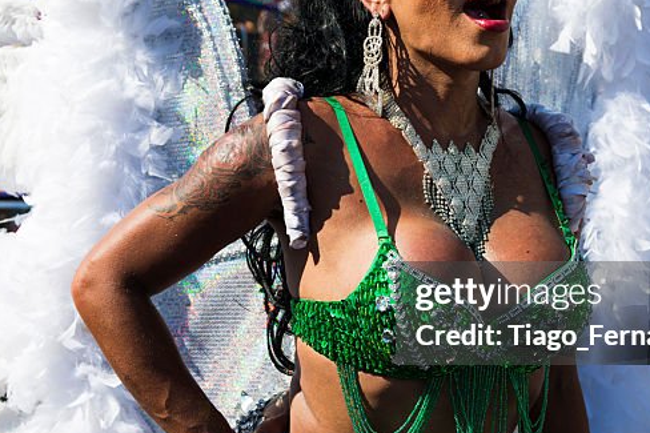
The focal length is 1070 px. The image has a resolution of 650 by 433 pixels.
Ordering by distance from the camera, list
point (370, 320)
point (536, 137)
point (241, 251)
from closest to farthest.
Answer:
1. point (370, 320)
2. point (536, 137)
3. point (241, 251)

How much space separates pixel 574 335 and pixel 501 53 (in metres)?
0.44

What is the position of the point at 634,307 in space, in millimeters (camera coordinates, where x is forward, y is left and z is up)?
(2026, -569, -165)

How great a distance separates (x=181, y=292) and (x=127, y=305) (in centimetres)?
62

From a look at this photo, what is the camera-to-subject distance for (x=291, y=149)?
4.90 ft

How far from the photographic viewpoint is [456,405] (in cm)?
156

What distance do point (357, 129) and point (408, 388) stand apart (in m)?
0.38

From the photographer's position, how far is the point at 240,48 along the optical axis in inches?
82.2

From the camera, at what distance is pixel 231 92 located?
80.9 inches

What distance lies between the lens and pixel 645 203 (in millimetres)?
1987

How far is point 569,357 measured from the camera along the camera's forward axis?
1.71 meters

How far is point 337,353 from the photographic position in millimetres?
1528

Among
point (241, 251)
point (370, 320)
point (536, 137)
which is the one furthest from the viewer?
point (241, 251)

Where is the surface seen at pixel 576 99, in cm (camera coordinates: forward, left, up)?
(213, -49, 23)

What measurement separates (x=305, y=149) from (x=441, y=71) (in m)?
0.25

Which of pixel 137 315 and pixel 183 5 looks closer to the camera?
pixel 137 315

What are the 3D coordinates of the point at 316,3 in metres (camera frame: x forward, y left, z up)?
(1.71, 0.01, 0.34)

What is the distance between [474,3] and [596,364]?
31.9 inches

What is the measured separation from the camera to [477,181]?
5.40 ft

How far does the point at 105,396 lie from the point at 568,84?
1080 mm

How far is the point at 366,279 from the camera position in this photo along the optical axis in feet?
4.84

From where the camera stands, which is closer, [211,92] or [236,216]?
[236,216]

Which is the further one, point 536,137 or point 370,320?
point 536,137
